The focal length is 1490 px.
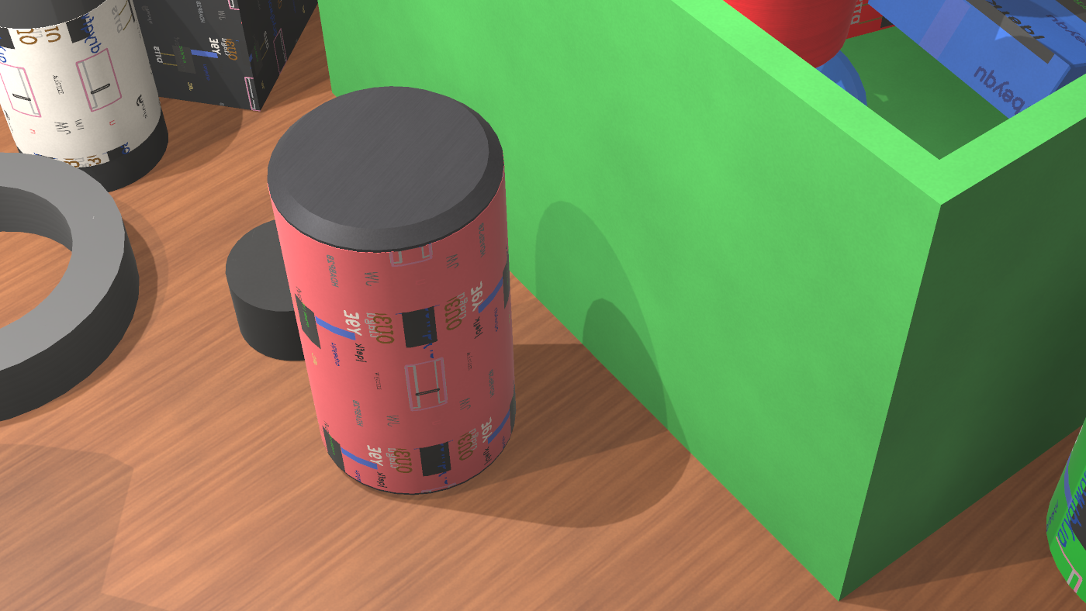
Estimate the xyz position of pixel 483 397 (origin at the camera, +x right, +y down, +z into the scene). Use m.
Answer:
(-0.018, 0.028, 0.459)

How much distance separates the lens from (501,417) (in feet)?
1.567

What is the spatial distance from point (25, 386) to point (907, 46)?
1.237 feet

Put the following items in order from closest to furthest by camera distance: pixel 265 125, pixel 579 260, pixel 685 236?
pixel 685 236 < pixel 579 260 < pixel 265 125

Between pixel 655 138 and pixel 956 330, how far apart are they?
0.099 meters

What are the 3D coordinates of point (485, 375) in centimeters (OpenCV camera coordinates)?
(-1.7, 2.1, 45.3)

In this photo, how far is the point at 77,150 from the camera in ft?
1.844

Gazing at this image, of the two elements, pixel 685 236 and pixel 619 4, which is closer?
pixel 619 4

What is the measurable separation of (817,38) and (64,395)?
0.916 ft

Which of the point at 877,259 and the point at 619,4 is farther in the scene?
the point at 619,4

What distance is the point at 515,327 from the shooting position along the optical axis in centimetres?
53.2

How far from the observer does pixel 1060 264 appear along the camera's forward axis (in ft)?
1.299

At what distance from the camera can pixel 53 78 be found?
536 millimetres

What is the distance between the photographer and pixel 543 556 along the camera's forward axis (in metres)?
0.468

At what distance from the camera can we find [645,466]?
0.491 metres

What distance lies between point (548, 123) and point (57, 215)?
197 millimetres

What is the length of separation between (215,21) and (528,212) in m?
0.160

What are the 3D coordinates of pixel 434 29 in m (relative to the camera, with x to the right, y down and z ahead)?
(-0.037, -0.094, 0.506)

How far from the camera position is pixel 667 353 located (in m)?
0.474

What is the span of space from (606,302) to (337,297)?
11.2cm

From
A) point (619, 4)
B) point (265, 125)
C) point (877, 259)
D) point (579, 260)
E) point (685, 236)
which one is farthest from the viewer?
point (265, 125)

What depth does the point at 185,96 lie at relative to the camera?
61.4 centimetres
